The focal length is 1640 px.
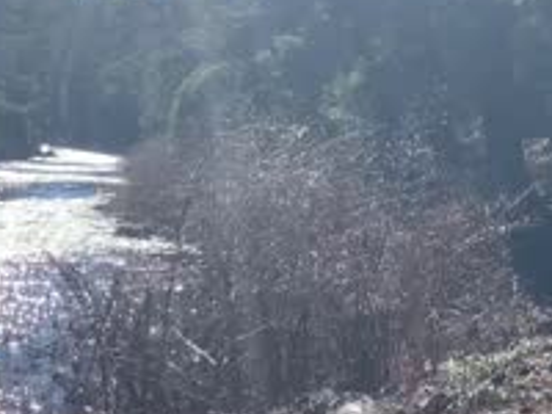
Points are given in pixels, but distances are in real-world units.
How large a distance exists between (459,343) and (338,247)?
1187mm

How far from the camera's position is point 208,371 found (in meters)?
9.68

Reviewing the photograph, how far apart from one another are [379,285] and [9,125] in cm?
6588

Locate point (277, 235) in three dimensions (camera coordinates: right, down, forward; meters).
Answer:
(0.02, 0.23, 13.36)

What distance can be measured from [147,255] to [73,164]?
176 feet

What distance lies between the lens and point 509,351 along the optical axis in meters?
12.5

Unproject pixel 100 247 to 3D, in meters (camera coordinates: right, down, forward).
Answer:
(-2.50, 0.56, 24.05)

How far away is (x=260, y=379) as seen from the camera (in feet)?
34.9

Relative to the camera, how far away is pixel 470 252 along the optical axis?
1436 cm

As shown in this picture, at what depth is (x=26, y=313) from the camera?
692 inches

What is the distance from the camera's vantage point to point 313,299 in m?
11.5

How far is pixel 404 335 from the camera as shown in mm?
11366

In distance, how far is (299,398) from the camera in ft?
34.3

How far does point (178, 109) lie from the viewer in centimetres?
3269

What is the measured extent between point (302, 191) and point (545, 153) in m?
15.3

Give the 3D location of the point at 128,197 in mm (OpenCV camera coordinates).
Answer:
(-2830, -200, 32237)
